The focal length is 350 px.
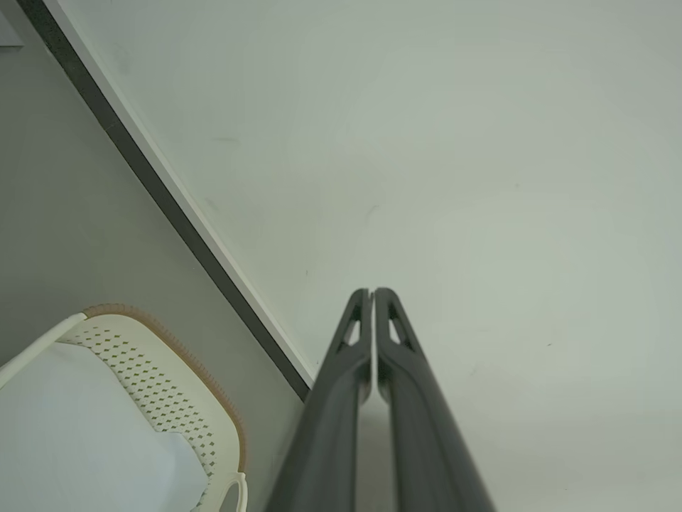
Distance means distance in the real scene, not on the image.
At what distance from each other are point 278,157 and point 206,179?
146 millimetres

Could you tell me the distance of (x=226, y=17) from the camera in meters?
0.516

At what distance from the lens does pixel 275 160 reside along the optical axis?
1.977 ft

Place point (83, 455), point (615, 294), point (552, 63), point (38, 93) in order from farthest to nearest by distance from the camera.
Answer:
1. point (615, 294)
2. point (38, 93)
3. point (552, 63)
4. point (83, 455)

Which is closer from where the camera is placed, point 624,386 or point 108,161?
point 108,161

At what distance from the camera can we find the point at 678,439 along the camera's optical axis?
72.9 cm

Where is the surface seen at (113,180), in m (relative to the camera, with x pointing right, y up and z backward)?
(-0.386, 0.128, -0.609)

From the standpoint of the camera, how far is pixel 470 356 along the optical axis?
0.726 meters

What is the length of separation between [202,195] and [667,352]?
38.06 inches

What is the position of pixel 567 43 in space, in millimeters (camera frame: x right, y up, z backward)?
(309, 290, -451)

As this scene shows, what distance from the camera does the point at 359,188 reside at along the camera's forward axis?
59.8 centimetres

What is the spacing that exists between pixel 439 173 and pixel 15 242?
23.51 inches

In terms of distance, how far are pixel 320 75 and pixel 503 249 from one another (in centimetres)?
41.9

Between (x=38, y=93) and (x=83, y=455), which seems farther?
(x=38, y=93)

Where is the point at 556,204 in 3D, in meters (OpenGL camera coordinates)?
(0.356, 0.086, -0.550)

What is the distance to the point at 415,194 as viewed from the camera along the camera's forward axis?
1.924ft

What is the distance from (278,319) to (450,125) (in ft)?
1.709

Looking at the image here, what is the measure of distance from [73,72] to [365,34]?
1.575 feet

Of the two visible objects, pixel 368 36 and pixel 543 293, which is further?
pixel 543 293

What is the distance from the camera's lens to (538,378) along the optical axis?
72.2cm

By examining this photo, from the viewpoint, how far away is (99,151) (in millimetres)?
604

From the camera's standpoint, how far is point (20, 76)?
1.707 ft

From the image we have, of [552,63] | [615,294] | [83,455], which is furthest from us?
[615,294]
